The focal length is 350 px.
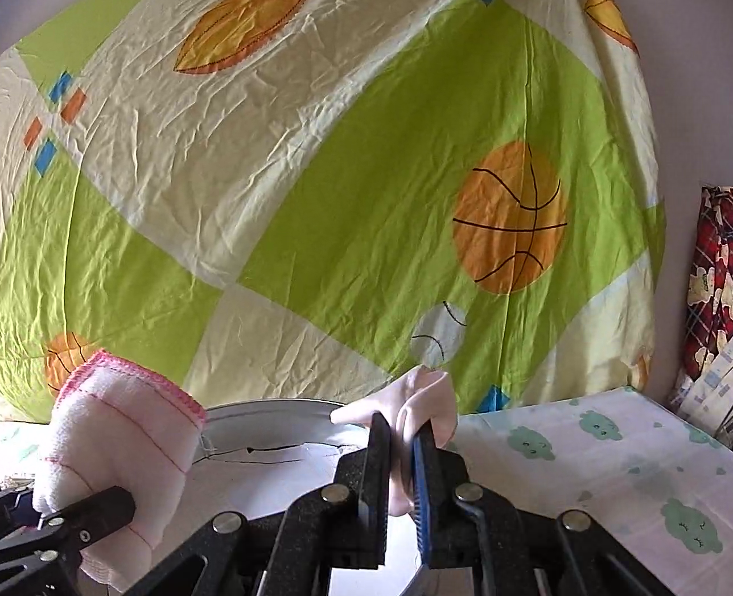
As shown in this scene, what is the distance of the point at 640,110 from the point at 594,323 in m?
0.286

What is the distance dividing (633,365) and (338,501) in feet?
1.412

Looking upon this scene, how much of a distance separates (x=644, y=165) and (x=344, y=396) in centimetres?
45.9

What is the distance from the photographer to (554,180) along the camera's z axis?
331 millimetres

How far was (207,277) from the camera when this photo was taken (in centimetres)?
32.8

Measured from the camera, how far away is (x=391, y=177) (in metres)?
0.336

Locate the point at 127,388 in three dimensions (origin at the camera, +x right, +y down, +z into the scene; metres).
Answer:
(-0.120, 0.041, 0.140)

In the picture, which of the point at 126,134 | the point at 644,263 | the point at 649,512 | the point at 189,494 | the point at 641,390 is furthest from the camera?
the point at 641,390

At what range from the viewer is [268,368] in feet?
1.229

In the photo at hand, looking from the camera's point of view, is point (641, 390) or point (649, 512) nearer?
point (649, 512)

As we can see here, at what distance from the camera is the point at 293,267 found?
0.346m

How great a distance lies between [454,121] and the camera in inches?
12.79

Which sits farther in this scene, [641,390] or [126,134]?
[641,390]

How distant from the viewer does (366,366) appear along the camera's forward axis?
374 millimetres

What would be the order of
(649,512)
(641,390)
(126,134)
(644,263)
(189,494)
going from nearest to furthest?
(649,512) → (189,494) → (126,134) → (644,263) → (641,390)

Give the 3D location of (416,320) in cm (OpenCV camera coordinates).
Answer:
(5.2, 2.4, 36.3)

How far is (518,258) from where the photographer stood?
348mm

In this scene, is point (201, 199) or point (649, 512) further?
point (201, 199)

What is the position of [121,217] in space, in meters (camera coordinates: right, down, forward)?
(-0.261, -0.092, 0.299)

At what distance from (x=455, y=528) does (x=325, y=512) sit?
0.030 m

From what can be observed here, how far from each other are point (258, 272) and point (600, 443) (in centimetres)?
38.9

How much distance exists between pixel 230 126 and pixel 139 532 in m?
0.334

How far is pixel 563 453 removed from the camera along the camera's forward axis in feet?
0.895
